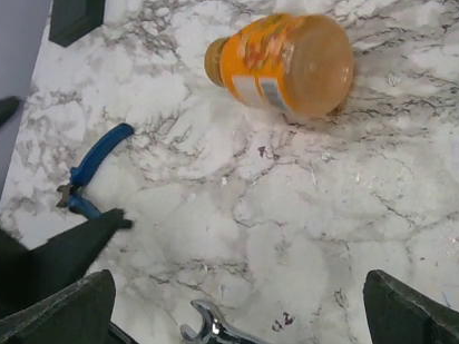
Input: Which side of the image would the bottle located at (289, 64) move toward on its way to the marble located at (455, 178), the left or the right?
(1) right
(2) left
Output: (1)
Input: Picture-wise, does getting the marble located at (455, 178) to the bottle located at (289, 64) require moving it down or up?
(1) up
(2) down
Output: (1)
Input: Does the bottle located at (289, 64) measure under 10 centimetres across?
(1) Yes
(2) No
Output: (1)
